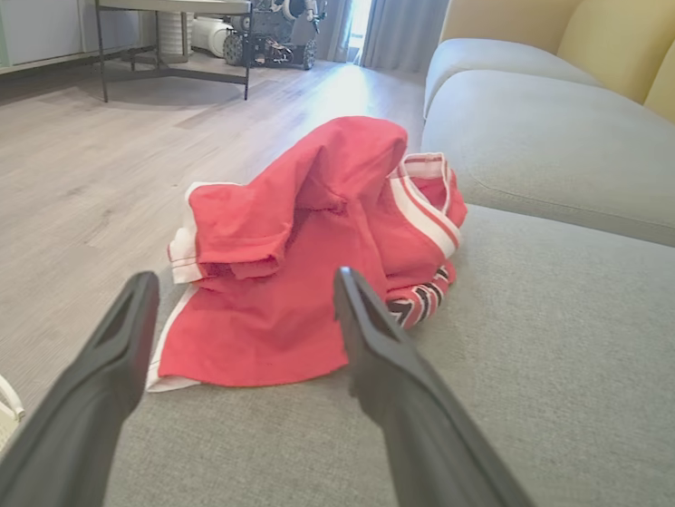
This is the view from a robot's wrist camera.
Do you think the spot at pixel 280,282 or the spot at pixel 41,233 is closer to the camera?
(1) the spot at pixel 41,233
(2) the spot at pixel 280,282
2
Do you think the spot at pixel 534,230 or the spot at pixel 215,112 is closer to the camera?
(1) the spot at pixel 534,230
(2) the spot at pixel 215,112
1
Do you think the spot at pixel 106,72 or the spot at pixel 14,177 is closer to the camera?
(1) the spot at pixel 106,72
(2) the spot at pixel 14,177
2
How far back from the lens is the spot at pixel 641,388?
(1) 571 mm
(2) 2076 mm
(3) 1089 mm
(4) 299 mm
4
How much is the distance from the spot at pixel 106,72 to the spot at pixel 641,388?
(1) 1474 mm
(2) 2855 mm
2
